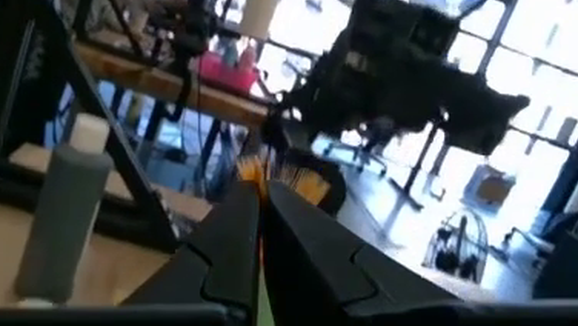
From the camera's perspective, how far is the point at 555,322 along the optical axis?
0.039 metres

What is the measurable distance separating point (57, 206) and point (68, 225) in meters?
0.018

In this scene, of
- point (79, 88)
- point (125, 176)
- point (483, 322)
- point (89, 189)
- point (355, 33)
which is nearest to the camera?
point (483, 322)

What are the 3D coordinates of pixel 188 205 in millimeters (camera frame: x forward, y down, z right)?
(685, 58, -139)

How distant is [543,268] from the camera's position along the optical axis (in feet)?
10.997

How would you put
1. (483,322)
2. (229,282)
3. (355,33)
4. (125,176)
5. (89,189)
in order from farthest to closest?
1. (125,176)
2. (355,33)
3. (89,189)
4. (229,282)
5. (483,322)

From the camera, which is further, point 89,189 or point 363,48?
point 363,48

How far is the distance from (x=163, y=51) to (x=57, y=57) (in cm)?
120.3

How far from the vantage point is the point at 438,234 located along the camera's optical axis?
2597 mm

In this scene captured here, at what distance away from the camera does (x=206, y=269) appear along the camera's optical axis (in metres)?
0.068

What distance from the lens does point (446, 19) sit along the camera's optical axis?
413 millimetres

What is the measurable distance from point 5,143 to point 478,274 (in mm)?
2367

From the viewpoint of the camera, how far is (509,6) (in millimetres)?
4242

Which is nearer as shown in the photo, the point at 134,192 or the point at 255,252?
the point at 255,252

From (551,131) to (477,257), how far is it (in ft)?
7.437

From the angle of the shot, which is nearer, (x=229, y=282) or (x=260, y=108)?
(x=229, y=282)

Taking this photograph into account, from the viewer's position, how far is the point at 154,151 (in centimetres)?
269.3

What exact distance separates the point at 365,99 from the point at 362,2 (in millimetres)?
84

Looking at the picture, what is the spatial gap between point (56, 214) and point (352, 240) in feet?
1.169

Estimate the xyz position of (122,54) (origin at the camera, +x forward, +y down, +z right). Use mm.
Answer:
(1488, -336, -518)

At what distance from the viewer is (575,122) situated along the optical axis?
429.2cm

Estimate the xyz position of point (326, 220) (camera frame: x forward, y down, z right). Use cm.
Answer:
(8.7, 1.0, 0.6)

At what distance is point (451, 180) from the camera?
168.99 inches
